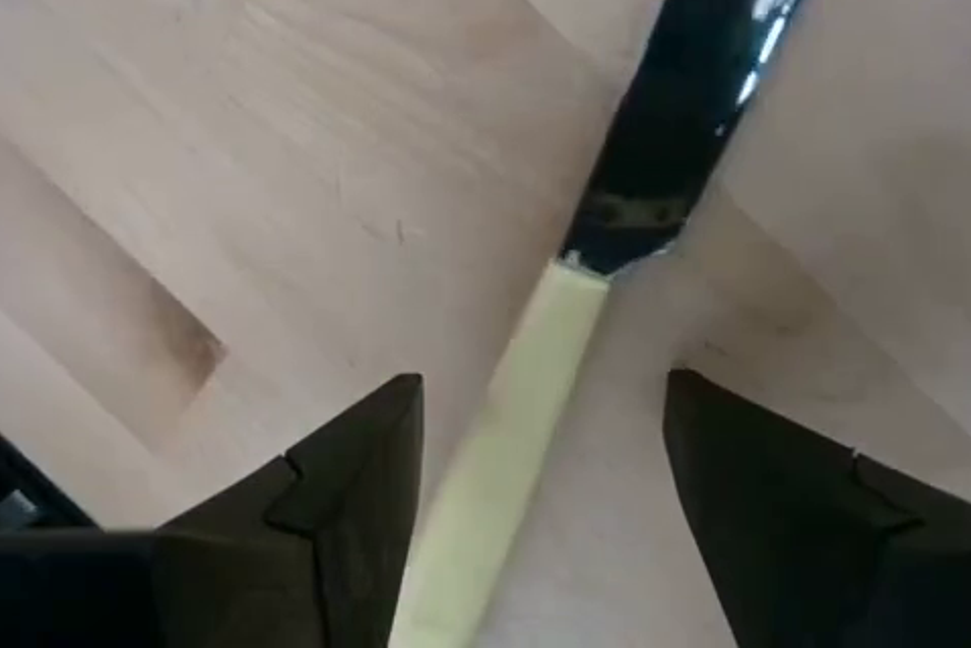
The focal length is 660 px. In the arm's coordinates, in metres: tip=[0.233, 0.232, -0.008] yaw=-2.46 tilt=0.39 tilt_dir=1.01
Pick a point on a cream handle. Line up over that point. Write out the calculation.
Cream handle: at (486, 488)
Spot straight below the gripper: (542, 399)
Offset right in the image ~ -0.009 m
Offset up in the image ~ -0.022 m
Image right, in the arm's axes = (cos(yaw), sin(yaw)) = (cos(-2.46), sin(-2.46)) = (-0.777, -0.630)
Image up, in the arm's axes = (-sin(yaw), cos(yaw)) = (0.630, -0.777)
Move = offset right * image right + offset up * image up = -0.009 * (-0.777, -0.630) + (-0.022) * (0.630, -0.777) = (-0.007, 0.023) m
Target = tip + move = (0.233, 0.232) + (-0.007, 0.023) = (0.226, 0.255) m
Length of the move = sqrt((-0.007)**2 + 0.023**2) = 0.024 m
Lined up to begin with (within 0.02 m)? 0.024 >= 0.02, so no
